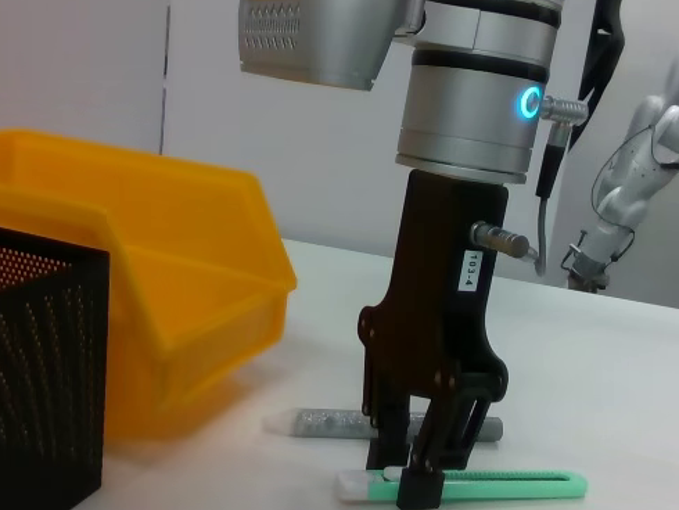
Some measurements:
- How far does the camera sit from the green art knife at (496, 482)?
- 0.404 m.
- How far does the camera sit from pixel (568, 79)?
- 0.773 m.
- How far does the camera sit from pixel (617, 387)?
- 0.561 m.
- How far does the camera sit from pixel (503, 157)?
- 0.302 m.
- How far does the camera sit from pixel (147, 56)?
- 0.815 m.
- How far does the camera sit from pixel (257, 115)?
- 0.842 m.
